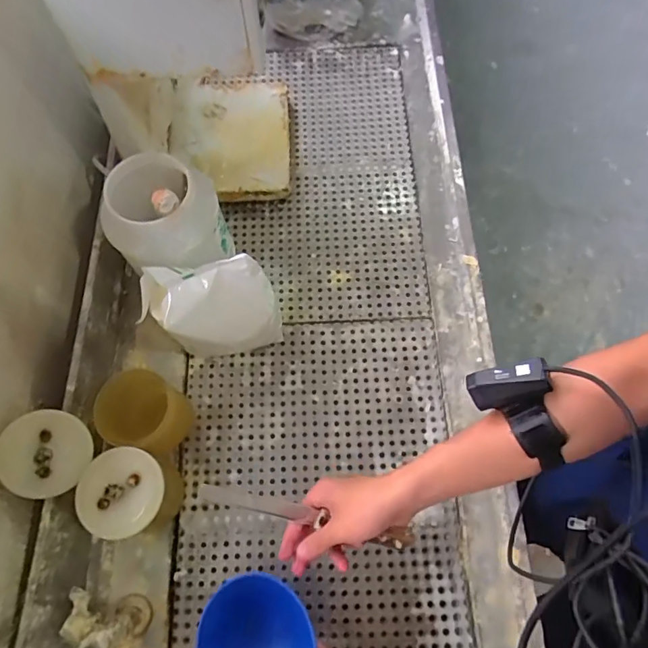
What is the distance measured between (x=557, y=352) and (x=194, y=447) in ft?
4.551

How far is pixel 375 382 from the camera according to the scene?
0.741 metres

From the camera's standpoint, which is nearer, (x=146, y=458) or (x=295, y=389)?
(x=146, y=458)

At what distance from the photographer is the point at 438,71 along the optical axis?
3.309 feet

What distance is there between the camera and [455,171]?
0.897 m

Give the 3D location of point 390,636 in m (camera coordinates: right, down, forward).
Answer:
(0.086, 0.404, 0.622)

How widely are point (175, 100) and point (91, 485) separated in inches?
26.57

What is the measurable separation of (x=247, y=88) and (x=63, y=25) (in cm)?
43.4

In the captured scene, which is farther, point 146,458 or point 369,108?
point 369,108

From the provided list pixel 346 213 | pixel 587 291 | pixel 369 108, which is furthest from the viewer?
pixel 587 291

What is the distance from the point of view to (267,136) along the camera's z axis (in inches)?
34.80

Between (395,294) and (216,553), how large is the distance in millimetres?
468

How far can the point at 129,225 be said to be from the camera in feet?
2.012

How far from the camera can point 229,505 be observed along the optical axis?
0.680 metres

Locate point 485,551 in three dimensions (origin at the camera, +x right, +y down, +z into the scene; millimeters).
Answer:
(219, 309, 654)

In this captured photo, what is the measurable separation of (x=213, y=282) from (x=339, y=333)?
0.253m

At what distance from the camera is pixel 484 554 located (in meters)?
0.652

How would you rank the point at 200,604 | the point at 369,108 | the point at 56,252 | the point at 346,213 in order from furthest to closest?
1. the point at 369,108
2. the point at 346,213
3. the point at 56,252
4. the point at 200,604

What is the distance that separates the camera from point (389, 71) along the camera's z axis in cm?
103.2

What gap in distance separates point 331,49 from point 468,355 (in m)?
0.754

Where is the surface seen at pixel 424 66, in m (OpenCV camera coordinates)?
(0.222, -0.567, 1.056)

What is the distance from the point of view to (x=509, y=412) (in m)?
0.446

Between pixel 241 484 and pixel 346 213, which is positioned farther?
pixel 346 213
